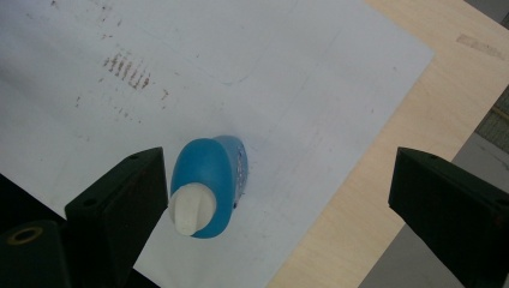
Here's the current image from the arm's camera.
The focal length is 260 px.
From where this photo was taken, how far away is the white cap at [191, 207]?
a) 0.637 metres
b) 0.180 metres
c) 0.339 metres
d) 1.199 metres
b
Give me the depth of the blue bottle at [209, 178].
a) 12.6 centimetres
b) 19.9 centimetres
b
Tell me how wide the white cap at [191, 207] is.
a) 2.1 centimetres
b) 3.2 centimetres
b
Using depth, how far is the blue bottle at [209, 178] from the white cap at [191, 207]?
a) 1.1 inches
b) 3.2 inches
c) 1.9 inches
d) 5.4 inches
a
